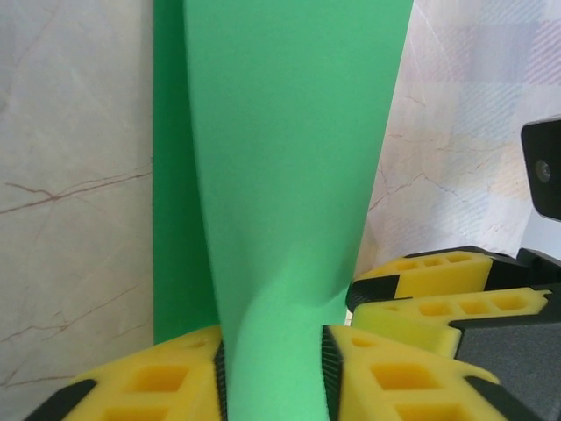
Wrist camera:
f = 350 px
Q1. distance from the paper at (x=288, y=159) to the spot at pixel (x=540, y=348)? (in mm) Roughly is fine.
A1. 93 mm.

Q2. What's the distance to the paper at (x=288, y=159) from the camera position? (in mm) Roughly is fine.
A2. 106 mm.

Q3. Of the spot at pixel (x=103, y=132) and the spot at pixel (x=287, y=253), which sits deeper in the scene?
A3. The spot at pixel (x=287, y=253).

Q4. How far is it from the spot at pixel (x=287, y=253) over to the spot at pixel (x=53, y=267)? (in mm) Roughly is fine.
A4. 69 mm.

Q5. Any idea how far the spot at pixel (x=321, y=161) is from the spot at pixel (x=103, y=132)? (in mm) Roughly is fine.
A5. 70 mm.

